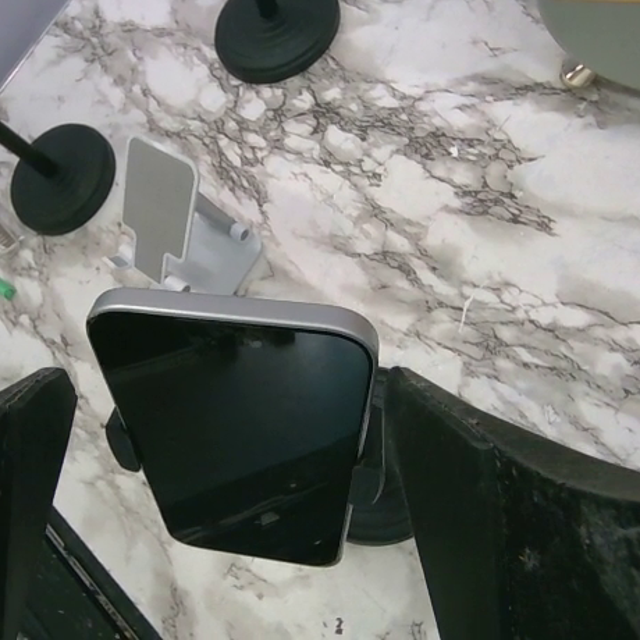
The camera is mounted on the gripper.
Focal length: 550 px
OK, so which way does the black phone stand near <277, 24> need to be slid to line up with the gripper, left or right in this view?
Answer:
left
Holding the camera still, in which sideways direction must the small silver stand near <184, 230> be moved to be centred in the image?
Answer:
right
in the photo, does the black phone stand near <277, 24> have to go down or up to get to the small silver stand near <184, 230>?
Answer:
down
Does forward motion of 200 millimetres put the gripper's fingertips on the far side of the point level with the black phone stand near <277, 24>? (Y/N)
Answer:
N
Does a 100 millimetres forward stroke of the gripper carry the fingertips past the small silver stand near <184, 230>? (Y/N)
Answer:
N
